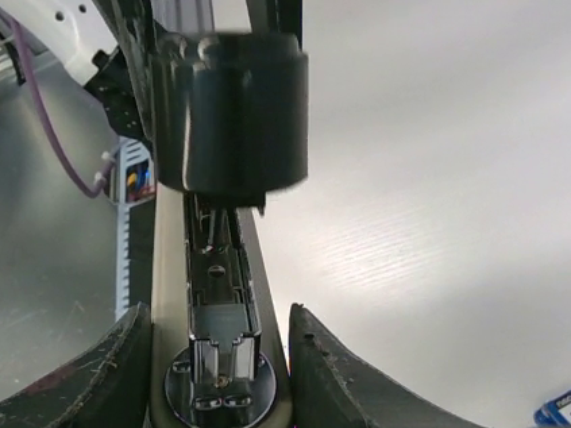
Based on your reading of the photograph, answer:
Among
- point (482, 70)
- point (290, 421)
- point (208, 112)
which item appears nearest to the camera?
point (208, 112)

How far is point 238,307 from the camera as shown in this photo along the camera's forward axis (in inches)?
4.89

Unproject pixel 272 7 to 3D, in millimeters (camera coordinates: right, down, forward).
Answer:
(-3, -46, 121)

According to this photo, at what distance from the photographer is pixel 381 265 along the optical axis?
42.5 cm

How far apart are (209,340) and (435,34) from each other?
48.6cm

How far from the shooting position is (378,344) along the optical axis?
15.47 inches

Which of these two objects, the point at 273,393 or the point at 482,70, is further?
the point at 482,70

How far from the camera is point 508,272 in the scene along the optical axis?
15.40 inches

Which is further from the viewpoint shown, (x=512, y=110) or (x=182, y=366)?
(x=512, y=110)

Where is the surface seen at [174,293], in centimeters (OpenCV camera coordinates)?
(-2.9, 2.1, 13.4)

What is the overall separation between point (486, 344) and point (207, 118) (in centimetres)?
34.3

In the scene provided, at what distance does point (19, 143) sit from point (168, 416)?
65.8 cm

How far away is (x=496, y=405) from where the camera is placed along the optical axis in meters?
0.348

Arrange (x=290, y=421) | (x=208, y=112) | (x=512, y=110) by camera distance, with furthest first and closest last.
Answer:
(x=512, y=110) > (x=290, y=421) > (x=208, y=112)

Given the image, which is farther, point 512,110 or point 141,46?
point 512,110

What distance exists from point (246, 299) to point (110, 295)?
40.5cm

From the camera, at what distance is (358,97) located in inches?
20.60

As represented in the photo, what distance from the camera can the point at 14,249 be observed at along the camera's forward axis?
57.1 centimetres

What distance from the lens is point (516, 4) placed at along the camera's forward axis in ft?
1.696

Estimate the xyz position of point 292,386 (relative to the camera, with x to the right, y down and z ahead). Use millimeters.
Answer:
(2, 40, 119)

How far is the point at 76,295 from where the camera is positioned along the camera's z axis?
1.663 ft

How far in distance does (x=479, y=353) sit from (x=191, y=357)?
30.0 cm

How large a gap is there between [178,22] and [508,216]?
47.9 cm
